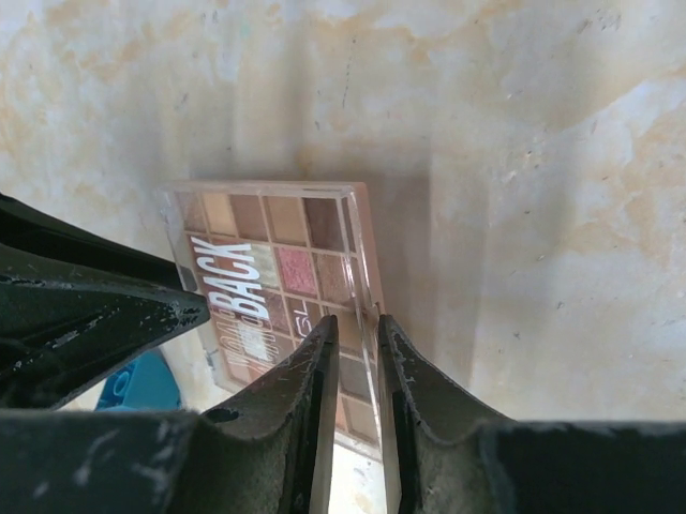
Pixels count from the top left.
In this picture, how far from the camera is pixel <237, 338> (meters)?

0.197 meters

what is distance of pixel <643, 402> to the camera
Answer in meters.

0.142 meters

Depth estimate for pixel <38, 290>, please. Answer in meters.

0.157 meters

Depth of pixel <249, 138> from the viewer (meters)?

0.201 meters

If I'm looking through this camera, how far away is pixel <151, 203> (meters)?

0.243 meters

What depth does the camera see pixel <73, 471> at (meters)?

0.032 meters

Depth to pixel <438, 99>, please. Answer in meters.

0.156 meters

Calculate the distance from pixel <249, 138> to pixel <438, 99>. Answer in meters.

0.086 meters

